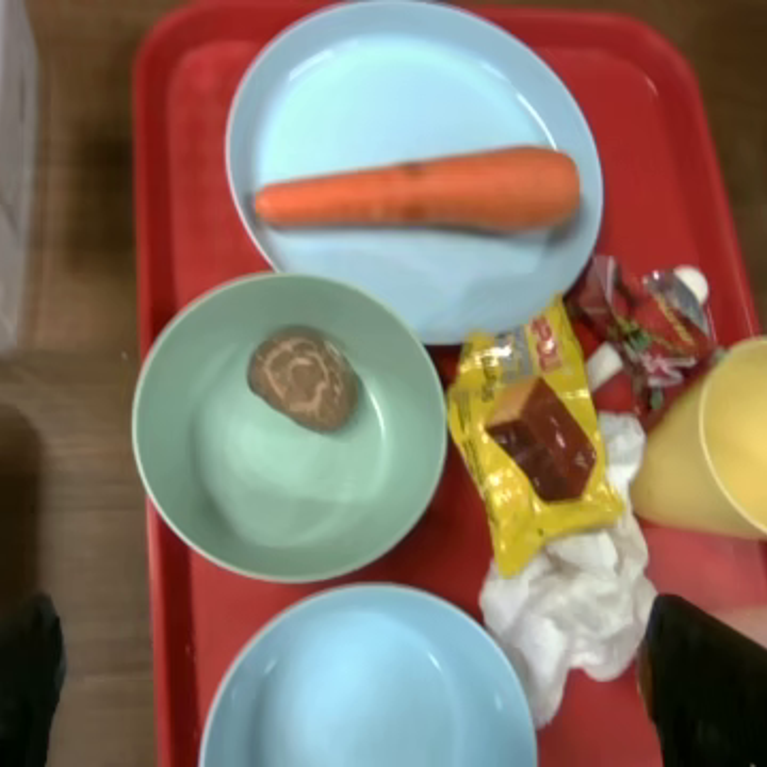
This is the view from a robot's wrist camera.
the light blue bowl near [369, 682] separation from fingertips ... 212 millimetres
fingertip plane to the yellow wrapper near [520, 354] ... 183 millimetres
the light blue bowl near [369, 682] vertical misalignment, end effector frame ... Down by 165 millimetres
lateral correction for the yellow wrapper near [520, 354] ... Right
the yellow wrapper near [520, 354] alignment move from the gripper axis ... Right by 65 millimetres, then down by 38 millimetres
